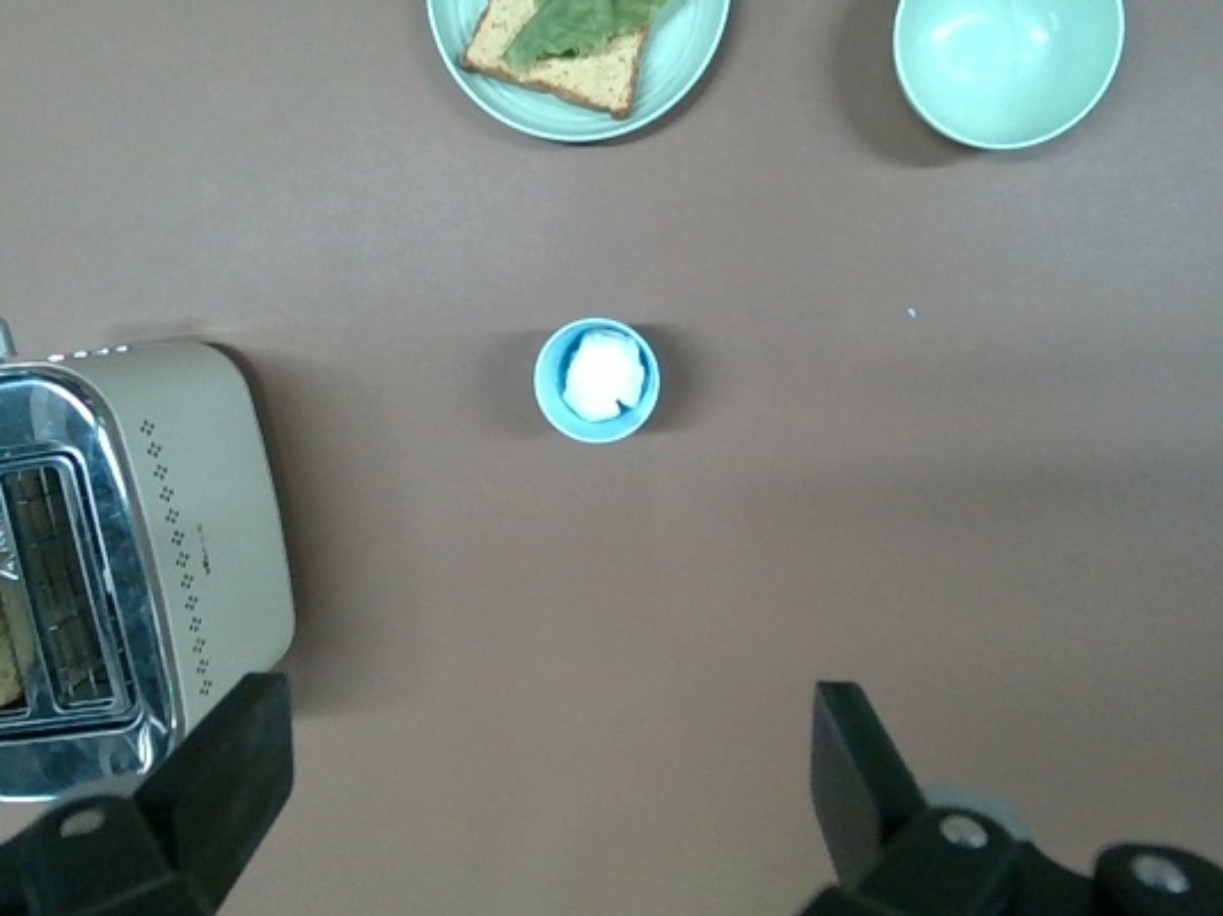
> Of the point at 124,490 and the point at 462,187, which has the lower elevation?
The point at 462,187 is lower.
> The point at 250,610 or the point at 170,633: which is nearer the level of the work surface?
It's the point at 250,610.
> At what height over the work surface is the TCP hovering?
I'd estimate 18.5 inches.
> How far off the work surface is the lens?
It's 24.5 inches up.
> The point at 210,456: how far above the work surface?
Its height is 3.4 inches.
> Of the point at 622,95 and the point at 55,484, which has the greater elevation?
It's the point at 55,484.
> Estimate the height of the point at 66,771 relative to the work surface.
It's 6.4 inches up.
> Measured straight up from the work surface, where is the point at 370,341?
It's 0.0 inches up.
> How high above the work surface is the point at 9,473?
It's 6.9 inches up.
